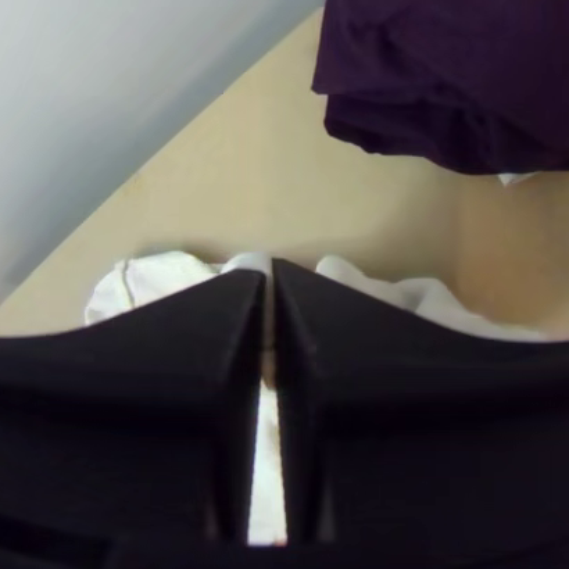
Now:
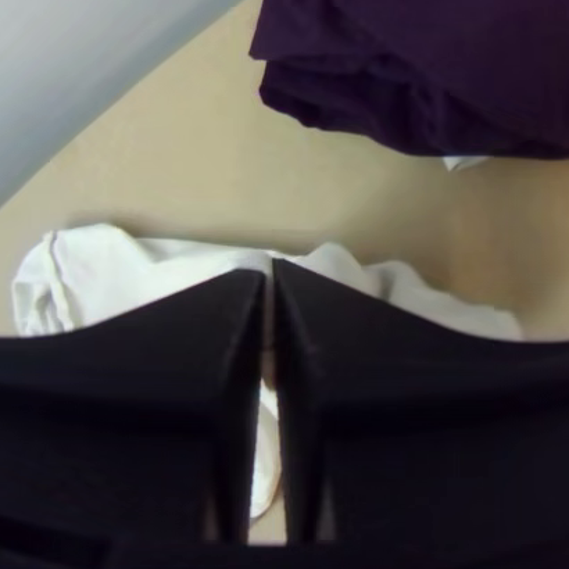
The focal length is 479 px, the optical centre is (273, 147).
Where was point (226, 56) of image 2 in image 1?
[284, 83]
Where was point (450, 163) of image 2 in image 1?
[505, 178]
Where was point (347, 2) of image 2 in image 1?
[402, 37]
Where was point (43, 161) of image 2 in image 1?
[105, 190]
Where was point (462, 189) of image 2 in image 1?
[516, 202]
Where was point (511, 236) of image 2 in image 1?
[563, 244]
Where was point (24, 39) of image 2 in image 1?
[81, 77]
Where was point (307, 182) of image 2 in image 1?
[371, 203]
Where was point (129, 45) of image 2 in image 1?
[185, 75]
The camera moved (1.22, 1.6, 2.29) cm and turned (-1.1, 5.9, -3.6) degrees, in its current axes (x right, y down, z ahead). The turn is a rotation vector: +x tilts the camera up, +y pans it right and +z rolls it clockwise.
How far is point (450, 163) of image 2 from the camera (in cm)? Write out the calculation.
In image 1: (505, 178)
Lens distortion: too large to triangulate
Depth ≈ 33.6 cm
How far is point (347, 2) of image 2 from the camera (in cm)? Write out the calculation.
In image 1: (402, 37)
Lens distortion: too large to triangulate
Depth ≈ 28.2 cm
